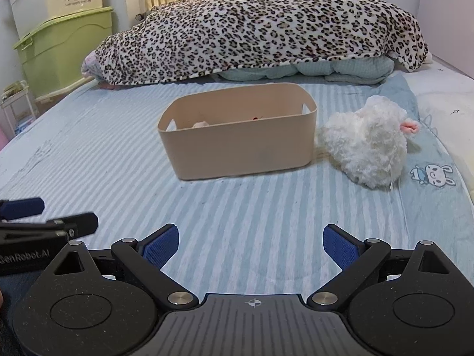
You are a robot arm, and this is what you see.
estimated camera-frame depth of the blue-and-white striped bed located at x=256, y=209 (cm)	39.7
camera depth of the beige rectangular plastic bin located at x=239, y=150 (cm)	42.2
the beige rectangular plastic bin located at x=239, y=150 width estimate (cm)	27.1
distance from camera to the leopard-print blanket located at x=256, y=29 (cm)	76.6
